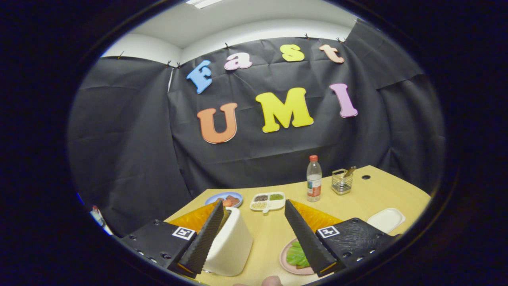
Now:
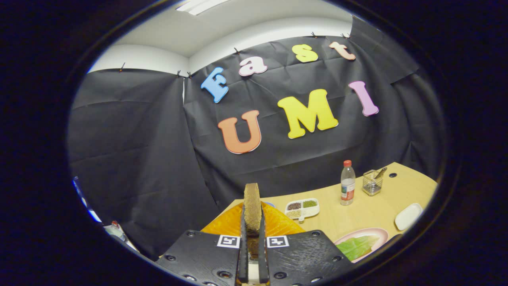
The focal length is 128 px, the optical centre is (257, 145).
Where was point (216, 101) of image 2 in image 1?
[198, 91]
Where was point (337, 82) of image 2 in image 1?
[318, 83]
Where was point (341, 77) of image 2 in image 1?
[323, 78]
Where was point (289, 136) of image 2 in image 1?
[264, 130]
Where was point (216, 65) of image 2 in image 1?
[204, 58]
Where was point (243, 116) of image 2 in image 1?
[221, 107]
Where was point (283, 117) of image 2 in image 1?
[260, 112]
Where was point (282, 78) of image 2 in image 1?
[265, 74]
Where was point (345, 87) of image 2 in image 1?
[326, 88]
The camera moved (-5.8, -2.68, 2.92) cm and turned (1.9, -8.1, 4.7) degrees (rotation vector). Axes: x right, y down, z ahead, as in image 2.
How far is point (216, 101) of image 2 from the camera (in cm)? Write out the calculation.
Same point in image 1: (198, 91)
Lens distortion: too large to triangulate
Estimated depth ≈ 91.1 cm
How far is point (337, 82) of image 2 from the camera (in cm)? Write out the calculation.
Same point in image 1: (318, 83)
Lens distortion: too large to triangulate
Estimated depth ≈ 69.7 cm
